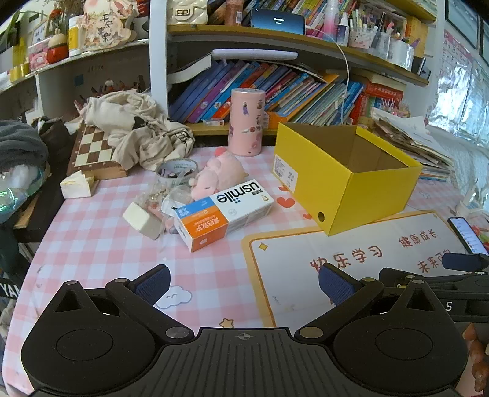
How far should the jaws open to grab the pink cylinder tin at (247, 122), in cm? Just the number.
7.7
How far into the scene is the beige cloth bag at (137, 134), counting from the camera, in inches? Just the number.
17.3
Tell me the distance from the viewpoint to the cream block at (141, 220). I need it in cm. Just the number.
29.8
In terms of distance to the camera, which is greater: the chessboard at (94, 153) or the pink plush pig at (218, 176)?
chessboard
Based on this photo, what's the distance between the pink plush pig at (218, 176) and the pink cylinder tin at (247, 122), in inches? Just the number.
8.4
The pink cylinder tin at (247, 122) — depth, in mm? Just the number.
509
